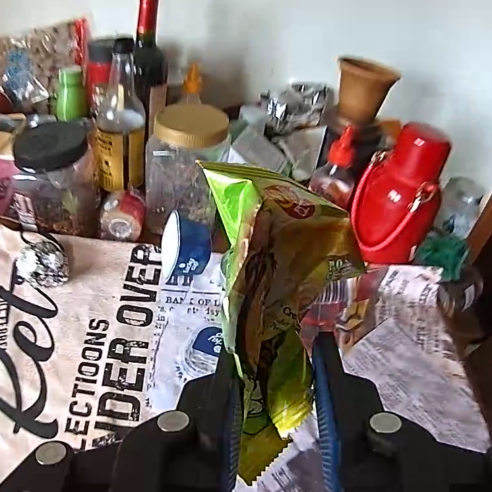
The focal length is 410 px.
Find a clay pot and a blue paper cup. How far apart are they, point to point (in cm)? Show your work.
Clay pot: at (366, 82), depth ≈ 47.1 cm
Blue paper cup: at (186, 239), depth ≈ 43.0 cm
Difference in the image plane ≈ 28.7 cm
Depth difference = 47.1 − 43.0 = 4.1 cm
Total distance = √(difference in the image plane² + depth difference²) = √(28.7² + 4.1²) = 29.0 cm
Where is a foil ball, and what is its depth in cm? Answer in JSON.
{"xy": [43, 260], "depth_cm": 38.5}
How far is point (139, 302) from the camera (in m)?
0.427
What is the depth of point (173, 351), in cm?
39.1
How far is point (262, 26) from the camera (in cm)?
62.8
